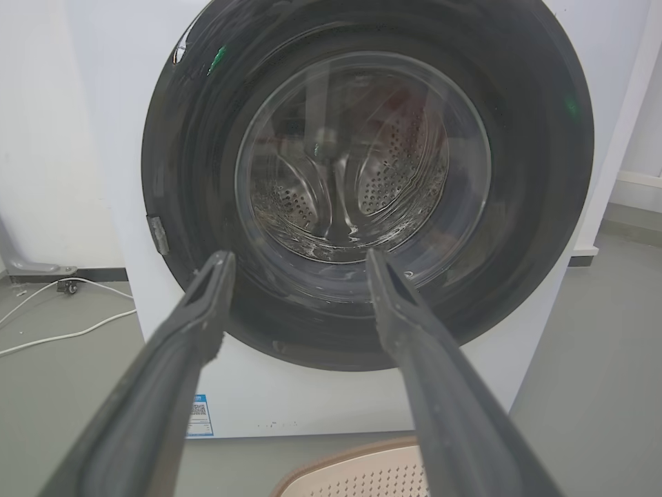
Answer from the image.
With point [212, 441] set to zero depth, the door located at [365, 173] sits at -170 millimeters.
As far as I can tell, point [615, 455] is 633 millimeters from the camera.
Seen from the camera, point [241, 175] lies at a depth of 403 millimeters.
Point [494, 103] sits 361 millimeters from the camera.
